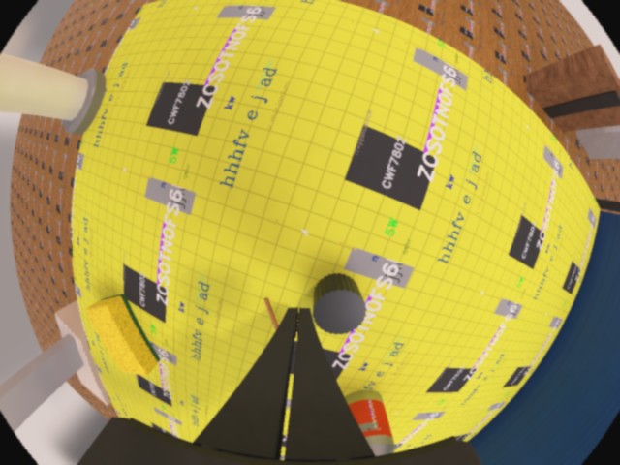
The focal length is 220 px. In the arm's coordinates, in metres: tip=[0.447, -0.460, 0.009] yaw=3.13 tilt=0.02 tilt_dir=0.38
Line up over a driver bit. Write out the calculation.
Driver bit: at (271, 313)
Where the gripper would land: (302, 287)
Gap right in the image ≈ -0.027 m
Gap up in the image ≈ -0.024 m
Image right, in the arm's axes = (cos(yaw), sin(yaw)) = (cos(3.13), sin(3.13)) = (-1.000, 0.012)
Image up, in the arm's axes = (-sin(yaw), cos(yaw)) = (-0.012, -1.000)
Move = gap right × image right + gap up × image up = -0.027 × (-1.000, 0.012) + (-0.024) × (-0.012, -1.000) = (0.027, 0.024) m
Goal = tip + move = (0.447, -0.460) + (0.027, 0.024) = (0.474, -0.436) m
Length of the move = √(0.027² + 0.024²) = 0.036 m
Lined up before moving (within 0.02 m)? 0.036 ≥ 0.02, so no
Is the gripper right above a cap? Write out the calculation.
Cap: at (338, 304)
Where the gripper would land: (302, 287)
Gap right in the image ≈ 0.028 m
Gap up in the image ≈ 0.001 m
Image right, in the arm's axes = (cos(yaw), sin(yaw)) = (cos(3.13), sin(3.13)) = (-1.000, 0.012)
Image up, in the arm's axes = (-sin(yaw), cos(yaw)) = (-0.012, -1.000)
Move = gap right × image right + gap up × image up = 0.028 × (-1.000, 0.012) + 0.001 × (-0.012, -1.000) = (-0.028, -0.001) m
Goal = tip + move = (0.447, -0.460) + (-0.028, -0.001) = (0.419, -0.461) m
Length of the move = √((-0.028)² + (-0.001)²) = 0.028 m
Lined up (within 0.02 m)? 0.028 ≥ 0.02, so no
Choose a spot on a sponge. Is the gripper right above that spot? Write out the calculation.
Sponge: at (123, 335)
Where the gripper would land: (302, 287)
Gap right in the image ≈ -0.203 m
Gap up in the image ≈ -0.063 m
Image right, in the arm's axes = (cos(yaw), sin(yaw)) = (cos(3.13), sin(3.13)) = (-1.000, 0.012)
Image up, in the arm's axes = (-sin(yaw), cos(yaw)) = (-0.012, -1.000)
Move = gap right × image right + gap up × image up = -0.203 × (-1.000, 0.012) + (-0.063) × (-0.012, -1.000) = (0.204, 0.061) m
Goal = tip + move = (0.447, -0.460) + (0.204, 0.061) = (0.651, -0.399) m
Length of the move = √(0.204² + 0.061²) = 0.213 m
Lined up (within 0.02 m)? 0.213 ≥ 0.02, so no
